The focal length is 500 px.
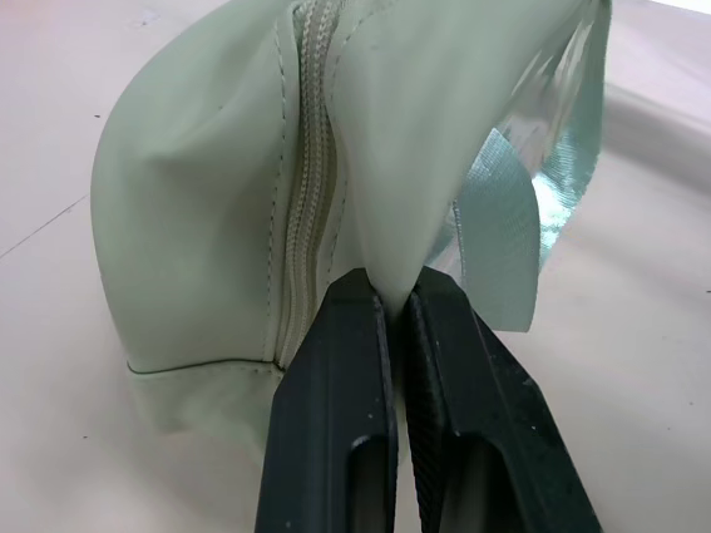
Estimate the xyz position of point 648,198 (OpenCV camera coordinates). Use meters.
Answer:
(0.194, -0.045, 0.328)

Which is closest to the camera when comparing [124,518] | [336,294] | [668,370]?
[336,294]

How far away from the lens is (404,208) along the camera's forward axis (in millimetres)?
82

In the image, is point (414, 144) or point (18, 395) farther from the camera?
point (18, 395)

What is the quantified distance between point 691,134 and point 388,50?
1.325 ft

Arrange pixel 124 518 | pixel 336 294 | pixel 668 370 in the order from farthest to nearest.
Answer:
pixel 668 370
pixel 124 518
pixel 336 294

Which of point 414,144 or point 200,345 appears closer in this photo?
point 414,144

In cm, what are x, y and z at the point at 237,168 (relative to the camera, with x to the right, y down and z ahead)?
(-2.3, -1.9, 9.6)

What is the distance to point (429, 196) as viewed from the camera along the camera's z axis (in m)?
0.08

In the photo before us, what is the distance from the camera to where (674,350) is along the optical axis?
0.24 m

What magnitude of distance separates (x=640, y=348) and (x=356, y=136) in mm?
221

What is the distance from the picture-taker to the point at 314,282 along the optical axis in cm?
10.7

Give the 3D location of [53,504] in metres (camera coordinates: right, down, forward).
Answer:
(-0.111, 0.088, 0.179)

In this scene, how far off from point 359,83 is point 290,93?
0.51 inches

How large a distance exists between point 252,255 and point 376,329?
0.150ft

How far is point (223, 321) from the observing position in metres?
0.11

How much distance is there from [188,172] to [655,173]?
0.35m

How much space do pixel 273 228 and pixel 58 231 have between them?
8.77 inches

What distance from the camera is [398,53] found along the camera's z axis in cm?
8.7

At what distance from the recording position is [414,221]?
82 millimetres

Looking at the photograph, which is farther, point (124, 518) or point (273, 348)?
point (124, 518)

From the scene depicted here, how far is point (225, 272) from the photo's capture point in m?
0.11

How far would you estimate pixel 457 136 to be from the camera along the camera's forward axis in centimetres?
8.8
